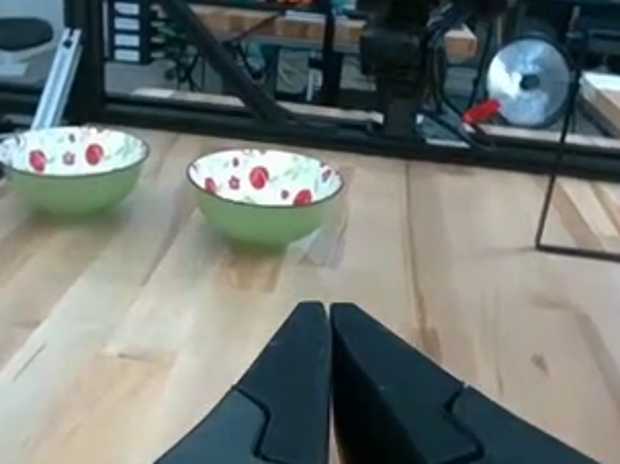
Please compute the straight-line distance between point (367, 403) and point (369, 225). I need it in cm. 50 centimeters
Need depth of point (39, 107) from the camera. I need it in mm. 709 millimeters
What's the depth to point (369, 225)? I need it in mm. 579 millimeters
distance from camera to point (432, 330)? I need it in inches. 17 inches
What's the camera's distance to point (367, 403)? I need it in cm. 8 centimeters
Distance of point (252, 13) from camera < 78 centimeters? no
